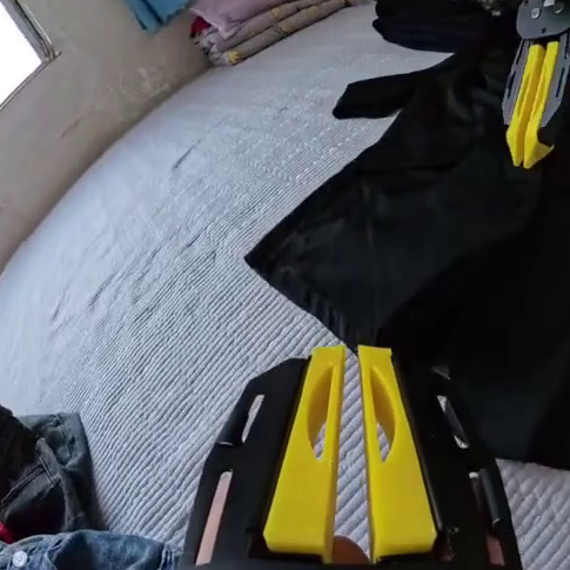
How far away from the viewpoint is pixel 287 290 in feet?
1.302

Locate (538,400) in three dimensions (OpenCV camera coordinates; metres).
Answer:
(0.192, 0.084, 0.191)

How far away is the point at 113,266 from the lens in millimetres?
721

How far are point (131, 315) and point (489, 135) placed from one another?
2.040 ft

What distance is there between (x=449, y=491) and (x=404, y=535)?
0.60 inches

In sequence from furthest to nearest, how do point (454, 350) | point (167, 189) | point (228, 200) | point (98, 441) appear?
1. point (167, 189)
2. point (228, 200)
3. point (98, 441)
4. point (454, 350)

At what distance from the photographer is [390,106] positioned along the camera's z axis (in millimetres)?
572

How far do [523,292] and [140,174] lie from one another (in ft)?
3.665

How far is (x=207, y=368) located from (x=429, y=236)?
297 millimetres

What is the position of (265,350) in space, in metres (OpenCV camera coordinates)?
(-0.023, 0.071, 0.362)

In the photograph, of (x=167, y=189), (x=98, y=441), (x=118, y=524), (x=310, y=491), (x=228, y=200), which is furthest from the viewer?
(x=167, y=189)

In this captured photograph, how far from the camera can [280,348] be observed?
353 millimetres

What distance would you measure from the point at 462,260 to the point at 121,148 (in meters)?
1.697

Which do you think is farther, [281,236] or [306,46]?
[306,46]

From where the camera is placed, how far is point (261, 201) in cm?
55.8

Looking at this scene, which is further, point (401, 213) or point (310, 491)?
point (401, 213)

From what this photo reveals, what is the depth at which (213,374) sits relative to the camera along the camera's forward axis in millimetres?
381

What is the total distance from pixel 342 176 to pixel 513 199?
0.241m

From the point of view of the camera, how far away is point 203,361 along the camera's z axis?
1.318 ft

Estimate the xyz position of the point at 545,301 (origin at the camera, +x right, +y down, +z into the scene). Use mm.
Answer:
(226, 7, 229)

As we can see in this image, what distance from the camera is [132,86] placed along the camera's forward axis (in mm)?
1718

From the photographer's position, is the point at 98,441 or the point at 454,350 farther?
the point at 98,441

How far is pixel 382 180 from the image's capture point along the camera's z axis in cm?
42.5
